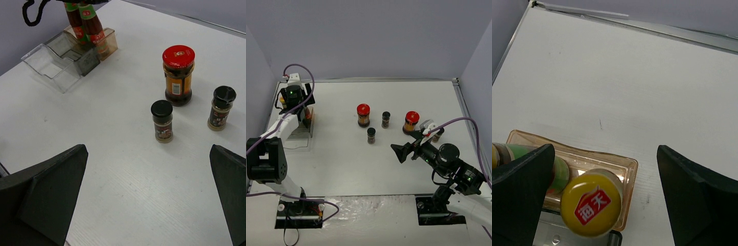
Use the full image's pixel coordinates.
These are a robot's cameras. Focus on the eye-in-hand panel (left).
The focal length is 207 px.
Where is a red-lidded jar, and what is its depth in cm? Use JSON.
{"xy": [178, 73], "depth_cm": 41.5}
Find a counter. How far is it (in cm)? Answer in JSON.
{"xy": [112, 173], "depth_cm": 42.6}
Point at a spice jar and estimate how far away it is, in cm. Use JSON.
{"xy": [161, 121], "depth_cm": 38.2}
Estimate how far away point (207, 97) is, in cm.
50.9
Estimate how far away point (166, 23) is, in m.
0.715
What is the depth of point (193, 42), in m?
0.639
